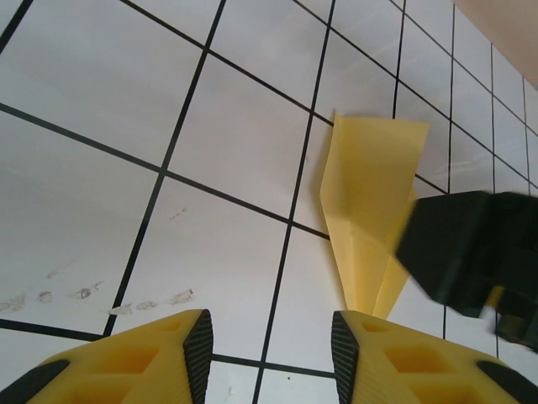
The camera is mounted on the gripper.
Question: Gripper needs to go left or right to reach the paper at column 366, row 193?
Answer: right

Question: What advance is still needed to bring the fingertips level with the paper (metres)? Roughly is fine.
Answer: 0.19 metres

